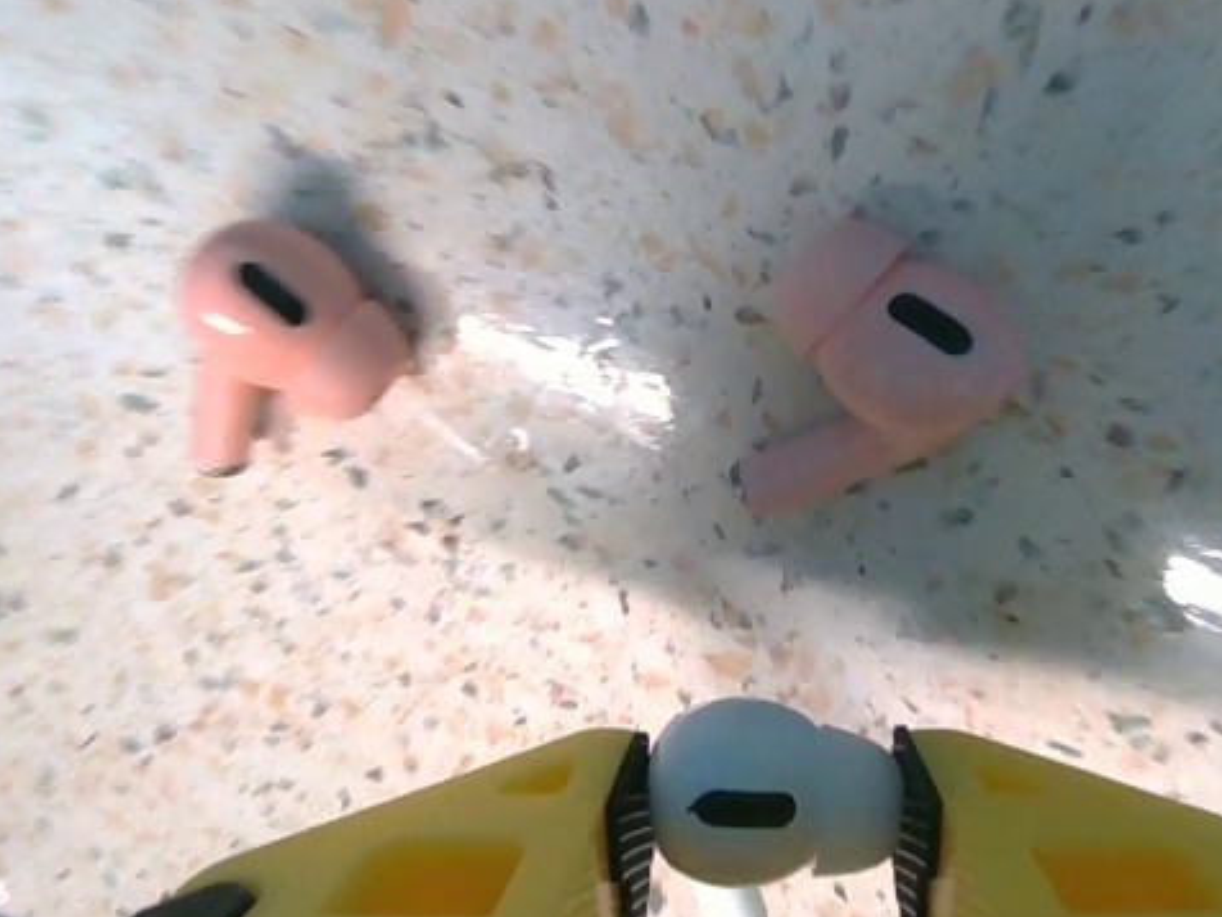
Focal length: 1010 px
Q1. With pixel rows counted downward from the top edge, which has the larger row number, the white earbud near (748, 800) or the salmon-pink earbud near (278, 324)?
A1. the white earbud

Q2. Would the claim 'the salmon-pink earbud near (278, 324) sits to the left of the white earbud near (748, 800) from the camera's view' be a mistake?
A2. no

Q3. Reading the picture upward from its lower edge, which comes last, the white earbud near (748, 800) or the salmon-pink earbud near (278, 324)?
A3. the salmon-pink earbud

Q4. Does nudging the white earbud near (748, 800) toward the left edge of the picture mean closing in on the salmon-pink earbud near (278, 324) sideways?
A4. yes

